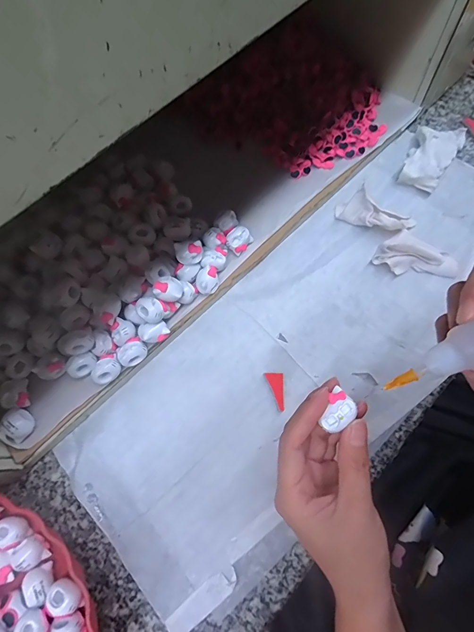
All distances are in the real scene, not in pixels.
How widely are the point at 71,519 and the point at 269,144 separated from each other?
0.421 m

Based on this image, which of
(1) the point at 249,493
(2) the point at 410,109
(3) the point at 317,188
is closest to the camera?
(1) the point at 249,493

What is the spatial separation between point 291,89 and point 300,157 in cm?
7.6

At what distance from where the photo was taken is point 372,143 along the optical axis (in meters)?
0.388

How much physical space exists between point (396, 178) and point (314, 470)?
32.8 cm

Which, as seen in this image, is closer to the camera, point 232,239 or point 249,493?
point 249,493

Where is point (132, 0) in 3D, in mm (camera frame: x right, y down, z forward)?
(-35, -105, 115)

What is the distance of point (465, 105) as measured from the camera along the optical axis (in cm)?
43.5

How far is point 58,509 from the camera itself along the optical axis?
11.64 inches

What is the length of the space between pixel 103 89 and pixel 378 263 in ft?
0.967

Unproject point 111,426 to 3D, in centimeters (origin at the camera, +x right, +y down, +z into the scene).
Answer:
(-11.4, 10.1, 31.3)

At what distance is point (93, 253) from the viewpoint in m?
0.325

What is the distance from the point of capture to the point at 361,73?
15.64 inches

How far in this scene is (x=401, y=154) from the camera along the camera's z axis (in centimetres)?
40.7

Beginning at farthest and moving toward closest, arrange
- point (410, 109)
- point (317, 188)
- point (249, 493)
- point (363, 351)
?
point (410, 109), point (317, 188), point (363, 351), point (249, 493)

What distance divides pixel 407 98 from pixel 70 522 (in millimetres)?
566

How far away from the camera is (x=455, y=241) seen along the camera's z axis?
359 mm

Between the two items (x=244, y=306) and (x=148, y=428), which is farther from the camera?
(x=244, y=306)

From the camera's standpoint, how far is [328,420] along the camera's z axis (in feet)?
0.701

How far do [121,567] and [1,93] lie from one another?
1.051 feet

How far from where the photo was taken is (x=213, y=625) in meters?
0.261

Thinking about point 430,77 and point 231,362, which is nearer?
point 231,362

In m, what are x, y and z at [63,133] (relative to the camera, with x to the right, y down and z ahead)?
(-0.064, -0.067, 0.127)
